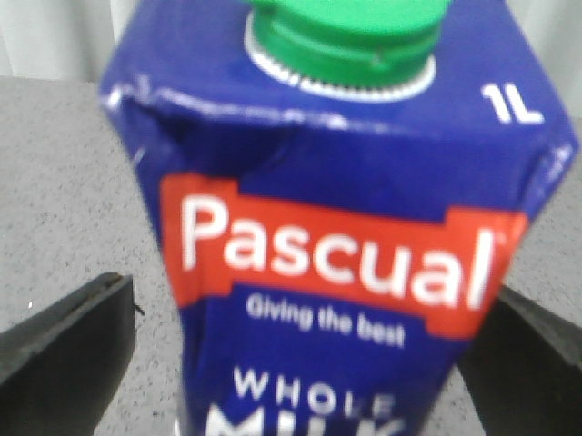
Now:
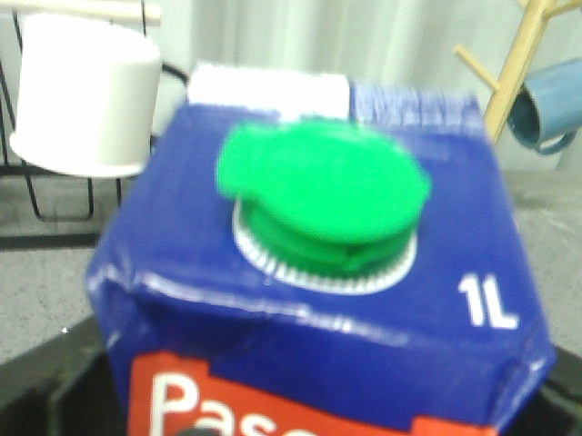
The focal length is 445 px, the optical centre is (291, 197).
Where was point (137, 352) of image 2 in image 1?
moved
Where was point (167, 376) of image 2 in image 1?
moved
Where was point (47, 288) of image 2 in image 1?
hidden
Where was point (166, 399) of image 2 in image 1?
moved
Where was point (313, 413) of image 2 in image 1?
moved
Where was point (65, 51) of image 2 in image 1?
out of view
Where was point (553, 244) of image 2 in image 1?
out of view
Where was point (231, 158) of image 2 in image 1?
out of view
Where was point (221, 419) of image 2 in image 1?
moved
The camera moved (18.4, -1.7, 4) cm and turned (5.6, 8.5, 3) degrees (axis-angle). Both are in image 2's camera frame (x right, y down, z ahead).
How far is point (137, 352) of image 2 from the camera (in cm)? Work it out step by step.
Same point in image 1: it moved, so can't triangulate
Estimated depth: about 6.3 cm
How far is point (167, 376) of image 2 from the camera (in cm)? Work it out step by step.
Same point in image 1: it moved, so can't triangulate
Estimated depth: about 6.4 cm
